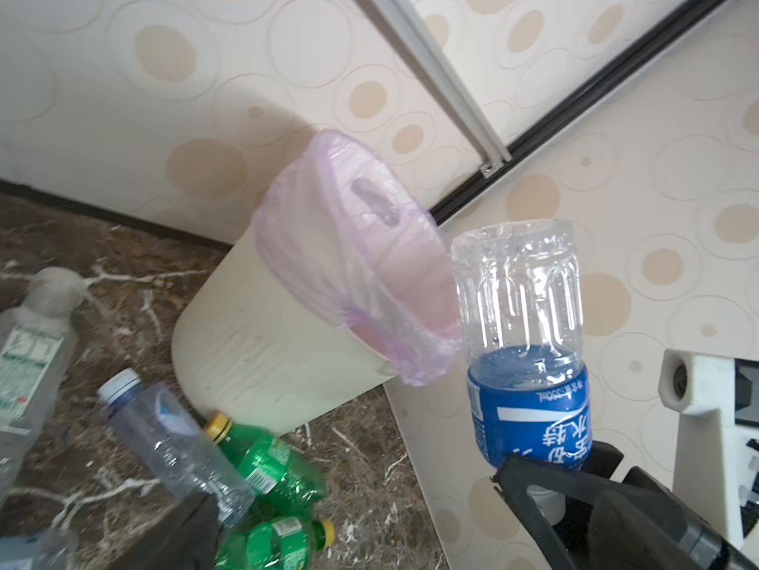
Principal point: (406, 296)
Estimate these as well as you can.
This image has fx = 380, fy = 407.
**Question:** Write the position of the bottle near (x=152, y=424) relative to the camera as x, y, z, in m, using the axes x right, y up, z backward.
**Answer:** (-0.242, -0.113, -0.362)

